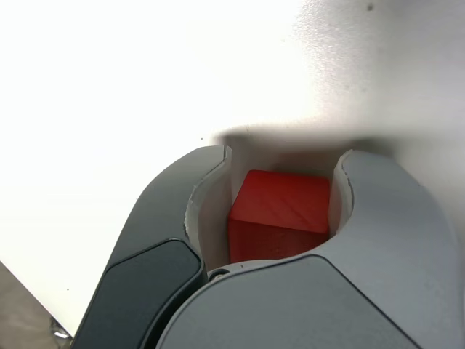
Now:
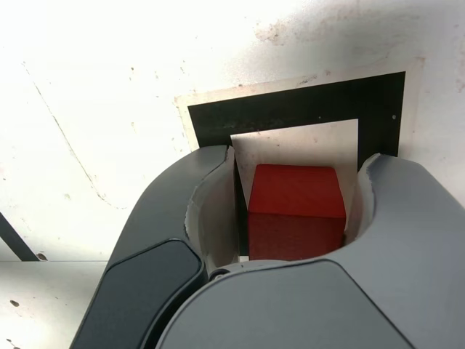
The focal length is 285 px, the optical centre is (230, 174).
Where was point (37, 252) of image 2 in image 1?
out of view
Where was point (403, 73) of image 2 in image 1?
out of view
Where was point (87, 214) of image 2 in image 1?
out of view
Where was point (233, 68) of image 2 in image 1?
out of view
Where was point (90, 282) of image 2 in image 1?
out of view
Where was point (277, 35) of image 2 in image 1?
out of view
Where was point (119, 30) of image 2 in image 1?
out of view
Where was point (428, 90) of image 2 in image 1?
out of view
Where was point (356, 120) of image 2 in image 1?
out of view
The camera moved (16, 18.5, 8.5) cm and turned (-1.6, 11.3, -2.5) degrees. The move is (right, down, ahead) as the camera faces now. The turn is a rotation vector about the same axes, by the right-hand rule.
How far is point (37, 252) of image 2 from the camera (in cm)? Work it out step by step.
Same point in image 1: out of view, so can't triangulate
Depth by eye ≈ 23.1 cm
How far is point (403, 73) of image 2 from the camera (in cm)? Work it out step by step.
Same point in image 1: out of view, so can't triangulate
Depth by eye ≈ 11.7 cm
